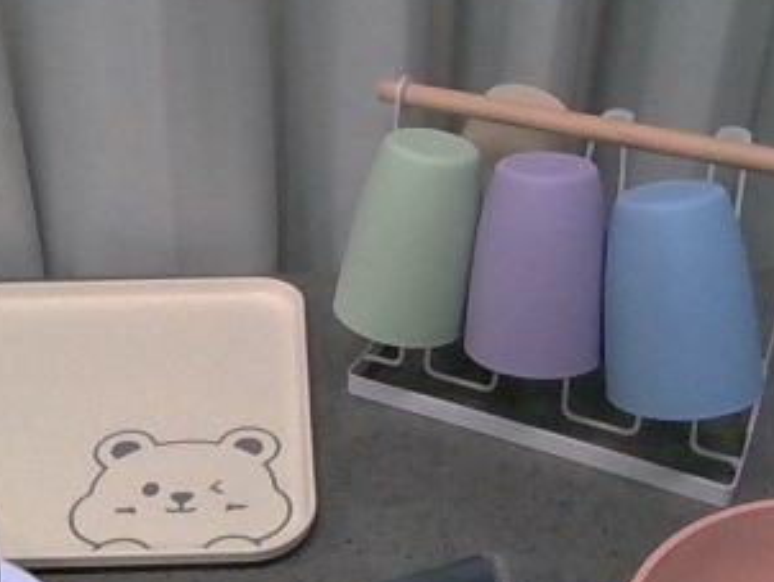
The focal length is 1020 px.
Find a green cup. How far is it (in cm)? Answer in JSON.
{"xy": [403, 278], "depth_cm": 57.0}
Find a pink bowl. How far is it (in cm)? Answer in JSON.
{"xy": [752, 567], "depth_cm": 40.3}
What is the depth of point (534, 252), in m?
0.53
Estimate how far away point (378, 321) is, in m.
0.58
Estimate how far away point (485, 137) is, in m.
0.60
